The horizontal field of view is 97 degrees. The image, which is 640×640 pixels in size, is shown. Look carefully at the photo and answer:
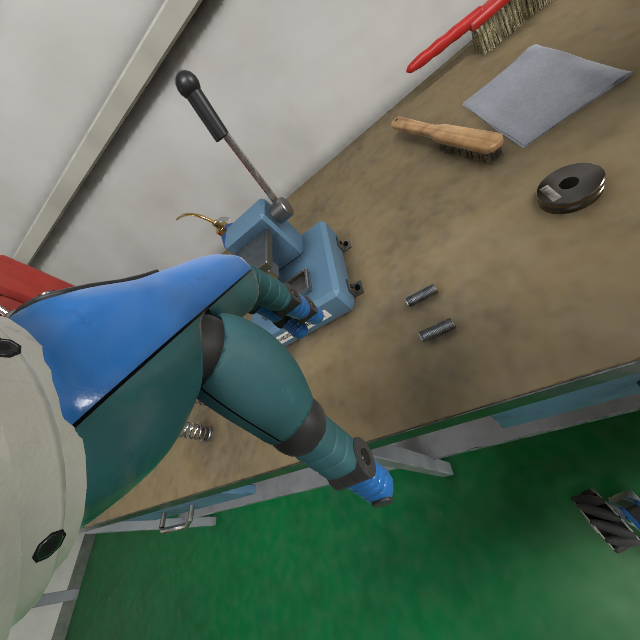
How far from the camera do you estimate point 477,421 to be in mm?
816

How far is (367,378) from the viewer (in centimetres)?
40.2

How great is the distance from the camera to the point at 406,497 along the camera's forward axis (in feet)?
3.351

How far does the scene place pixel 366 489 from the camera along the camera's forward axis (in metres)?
0.121

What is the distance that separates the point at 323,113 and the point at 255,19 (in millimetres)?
209

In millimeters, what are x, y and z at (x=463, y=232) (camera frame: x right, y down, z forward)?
(207, -126, 409)

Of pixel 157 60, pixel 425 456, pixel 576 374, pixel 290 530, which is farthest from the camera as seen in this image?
pixel 290 530

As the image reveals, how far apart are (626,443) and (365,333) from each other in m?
0.869

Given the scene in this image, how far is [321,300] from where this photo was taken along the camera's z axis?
0.449 m

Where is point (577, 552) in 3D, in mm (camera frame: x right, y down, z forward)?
(661, 596, 729)

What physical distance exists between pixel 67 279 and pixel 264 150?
835mm

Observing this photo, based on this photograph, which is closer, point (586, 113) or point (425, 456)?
point (586, 113)

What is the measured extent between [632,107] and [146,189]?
966 mm

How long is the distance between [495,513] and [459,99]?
108.6 centimetres

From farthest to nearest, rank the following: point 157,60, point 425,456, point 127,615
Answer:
point 127,615, point 425,456, point 157,60

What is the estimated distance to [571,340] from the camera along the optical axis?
0.279m

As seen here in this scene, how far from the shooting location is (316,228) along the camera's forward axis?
0.546 m

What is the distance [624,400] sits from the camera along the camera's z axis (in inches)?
25.81

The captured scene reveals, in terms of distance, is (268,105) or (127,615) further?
(127,615)

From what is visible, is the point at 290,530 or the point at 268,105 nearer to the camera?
the point at 268,105

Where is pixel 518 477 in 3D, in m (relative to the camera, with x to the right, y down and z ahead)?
(0.601, 0.477, 0.860)

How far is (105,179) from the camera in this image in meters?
0.752

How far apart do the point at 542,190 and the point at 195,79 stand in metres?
0.465
